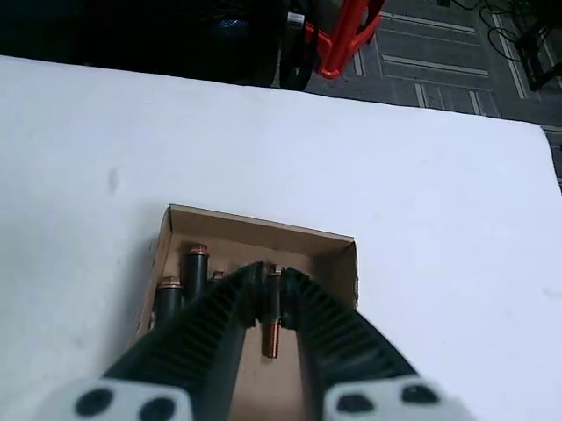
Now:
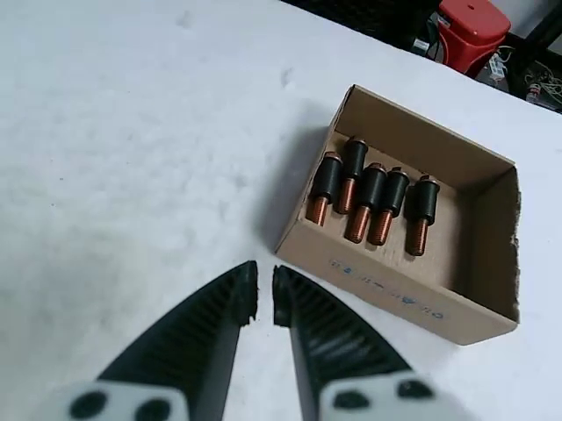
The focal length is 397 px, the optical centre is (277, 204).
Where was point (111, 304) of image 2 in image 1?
out of view
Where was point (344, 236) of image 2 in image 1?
hidden
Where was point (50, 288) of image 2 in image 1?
out of view
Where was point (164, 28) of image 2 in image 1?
out of view
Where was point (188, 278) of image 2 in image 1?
out of view
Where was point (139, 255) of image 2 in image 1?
out of view
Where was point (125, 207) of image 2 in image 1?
out of view
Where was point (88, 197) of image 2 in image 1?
out of view
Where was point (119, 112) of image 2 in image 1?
out of view
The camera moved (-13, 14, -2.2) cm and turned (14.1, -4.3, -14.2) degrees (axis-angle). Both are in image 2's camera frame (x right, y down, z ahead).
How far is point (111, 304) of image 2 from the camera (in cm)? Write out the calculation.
Match in image 1: out of view, so can't triangulate
Estimated depth ≈ 24.1 cm
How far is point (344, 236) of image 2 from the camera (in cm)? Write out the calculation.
Match in image 1: hidden, so can't triangulate
Estimated depth ≈ 29.3 cm
